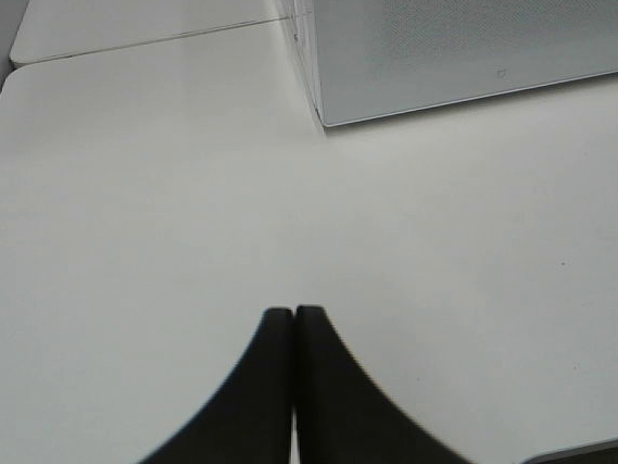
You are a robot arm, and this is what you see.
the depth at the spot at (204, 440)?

7.0 cm

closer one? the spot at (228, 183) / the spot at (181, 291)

the spot at (181, 291)

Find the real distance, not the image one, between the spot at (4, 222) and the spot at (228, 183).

22.0 cm

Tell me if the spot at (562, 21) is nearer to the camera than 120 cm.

yes

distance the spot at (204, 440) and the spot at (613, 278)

42.3 cm

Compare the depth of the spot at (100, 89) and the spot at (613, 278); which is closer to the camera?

the spot at (613, 278)

